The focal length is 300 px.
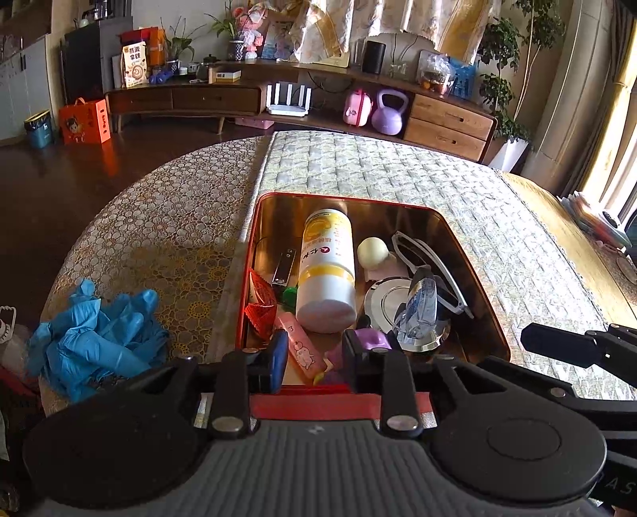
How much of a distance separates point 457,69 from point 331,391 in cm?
202.1

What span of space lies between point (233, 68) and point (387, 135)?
3.269 ft

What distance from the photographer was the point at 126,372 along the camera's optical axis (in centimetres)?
16.0

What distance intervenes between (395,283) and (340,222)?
0.237 ft

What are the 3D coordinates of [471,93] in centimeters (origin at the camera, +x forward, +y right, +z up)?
(150.6, 101.4, 111.4)

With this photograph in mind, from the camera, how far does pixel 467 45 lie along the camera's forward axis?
121.2cm

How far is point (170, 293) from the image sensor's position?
0.252 m

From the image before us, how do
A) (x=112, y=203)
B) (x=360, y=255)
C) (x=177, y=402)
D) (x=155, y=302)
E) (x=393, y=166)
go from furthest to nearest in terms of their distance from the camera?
(x=393, y=166) > (x=112, y=203) > (x=360, y=255) > (x=155, y=302) > (x=177, y=402)

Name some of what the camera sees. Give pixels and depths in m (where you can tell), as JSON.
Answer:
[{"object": "quilted cover", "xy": [518, 259], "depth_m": 0.355}, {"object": "red tin", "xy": [341, 202], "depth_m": 0.277}, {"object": "pink tube", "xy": [301, 348], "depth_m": 0.204}, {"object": "cream ball", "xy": [372, 251], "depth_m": 0.263}, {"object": "purple toy", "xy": [372, 340], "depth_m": 0.174}, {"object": "clear bottle", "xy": [422, 310]}]

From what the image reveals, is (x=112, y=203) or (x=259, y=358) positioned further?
(x=112, y=203)

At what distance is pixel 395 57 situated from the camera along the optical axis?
1491mm

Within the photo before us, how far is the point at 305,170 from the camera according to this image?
17.02 inches

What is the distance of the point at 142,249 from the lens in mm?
285

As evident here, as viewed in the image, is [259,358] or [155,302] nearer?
[259,358]

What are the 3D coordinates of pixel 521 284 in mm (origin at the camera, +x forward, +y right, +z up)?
(315, 264, -26)

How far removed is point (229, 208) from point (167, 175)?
14.2cm

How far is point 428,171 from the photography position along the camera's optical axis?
503 millimetres

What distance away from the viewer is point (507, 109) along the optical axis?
4.558 feet
